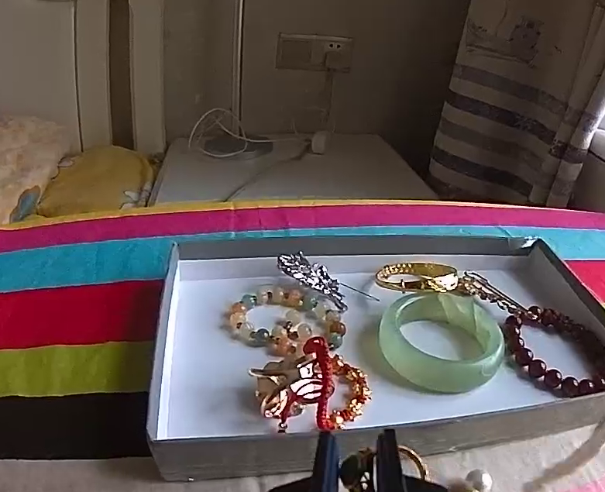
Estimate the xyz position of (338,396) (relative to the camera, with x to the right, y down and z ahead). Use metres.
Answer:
(0.018, 0.080, 0.246)

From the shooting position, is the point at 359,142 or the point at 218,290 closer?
the point at 218,290

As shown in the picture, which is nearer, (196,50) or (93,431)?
(93,431)

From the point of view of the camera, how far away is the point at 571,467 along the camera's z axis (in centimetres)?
19.9

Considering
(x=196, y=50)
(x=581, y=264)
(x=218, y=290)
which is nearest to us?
(x=218, y=290)

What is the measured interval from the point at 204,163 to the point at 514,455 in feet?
2.767

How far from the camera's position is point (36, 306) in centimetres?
30.9

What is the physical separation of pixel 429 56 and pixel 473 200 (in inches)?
17.13

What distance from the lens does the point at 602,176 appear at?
65.1 cm

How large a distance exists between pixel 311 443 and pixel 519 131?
2.684 ft

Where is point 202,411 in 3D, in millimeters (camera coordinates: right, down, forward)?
(-53, 84, 234)

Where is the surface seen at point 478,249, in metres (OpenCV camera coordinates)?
(0.138, 0.000, 0.361)

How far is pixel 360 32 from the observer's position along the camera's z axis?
105.0 centimetres

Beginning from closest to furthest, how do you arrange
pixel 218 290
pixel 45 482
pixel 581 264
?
pixel 45 482 < pixel 218 290 < pixel 581 264

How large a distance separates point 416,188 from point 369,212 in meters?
0.478

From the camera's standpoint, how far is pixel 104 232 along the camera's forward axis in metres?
0.400

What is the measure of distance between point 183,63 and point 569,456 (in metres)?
1.058

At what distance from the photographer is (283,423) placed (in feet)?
0.734

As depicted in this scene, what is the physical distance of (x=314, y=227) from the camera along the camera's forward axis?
418 millimetres

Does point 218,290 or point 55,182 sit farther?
point 55,182

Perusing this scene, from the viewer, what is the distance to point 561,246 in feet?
1.399

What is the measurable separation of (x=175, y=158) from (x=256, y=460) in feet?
2.834

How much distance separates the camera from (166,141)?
1.089m
